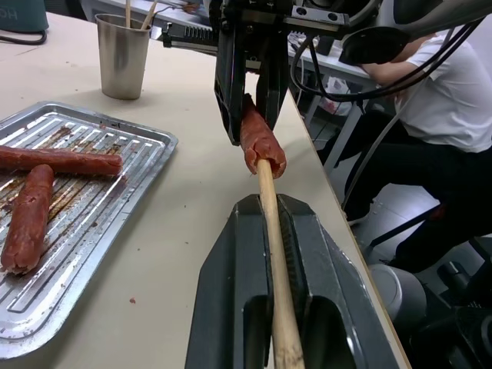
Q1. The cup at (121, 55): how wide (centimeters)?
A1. Approximately 5.4 cm.

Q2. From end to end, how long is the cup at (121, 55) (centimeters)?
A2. Approximately 10.3 cm.

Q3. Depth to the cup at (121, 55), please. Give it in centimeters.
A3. Approximately 36.1 cm.

